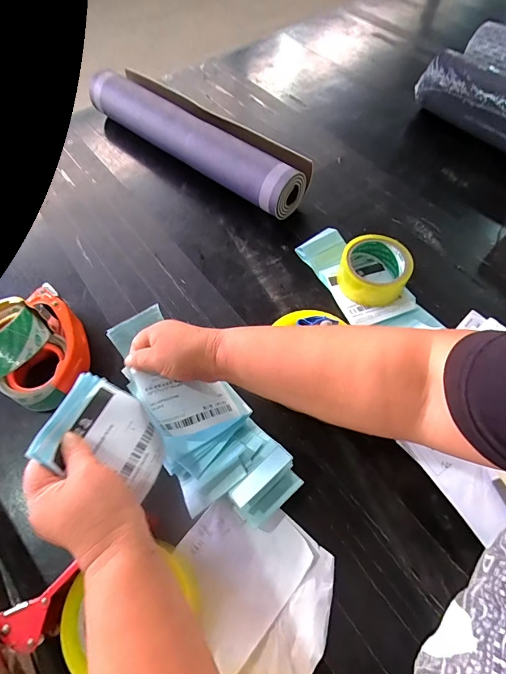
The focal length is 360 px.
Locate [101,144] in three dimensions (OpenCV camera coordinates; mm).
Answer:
(-304, -387, 729)

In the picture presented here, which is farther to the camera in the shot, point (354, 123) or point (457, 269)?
point (354, 123)

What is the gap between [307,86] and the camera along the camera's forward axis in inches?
31.58

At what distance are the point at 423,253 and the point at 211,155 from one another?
38.6 cm

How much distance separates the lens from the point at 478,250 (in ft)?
1.872

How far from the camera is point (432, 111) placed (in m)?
0.720

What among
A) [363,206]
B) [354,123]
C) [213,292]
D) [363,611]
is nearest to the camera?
[363,611]

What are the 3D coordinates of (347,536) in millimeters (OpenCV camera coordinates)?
(102, 216, 392)

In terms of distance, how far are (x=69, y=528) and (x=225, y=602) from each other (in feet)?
0.632

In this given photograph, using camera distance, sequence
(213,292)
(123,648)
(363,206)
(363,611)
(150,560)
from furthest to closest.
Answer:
(363,206)
(213,292)
(363,611)
(150,560)
(123,648)

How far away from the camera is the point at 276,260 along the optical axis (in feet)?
1.886

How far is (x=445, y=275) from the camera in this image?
1.803 feet

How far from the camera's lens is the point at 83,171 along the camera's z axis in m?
0.696

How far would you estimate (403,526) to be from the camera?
0.398 m

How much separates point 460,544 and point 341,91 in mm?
846

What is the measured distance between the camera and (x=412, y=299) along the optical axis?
52.7cm

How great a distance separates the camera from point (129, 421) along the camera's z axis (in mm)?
372

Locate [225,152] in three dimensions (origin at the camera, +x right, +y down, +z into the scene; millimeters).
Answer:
(-46, -308, 604)

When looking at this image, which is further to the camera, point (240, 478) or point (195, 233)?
point (195, 233)

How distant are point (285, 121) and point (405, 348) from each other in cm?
63.7

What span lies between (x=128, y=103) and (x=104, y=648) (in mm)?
804

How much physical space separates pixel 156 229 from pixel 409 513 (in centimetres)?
55.6
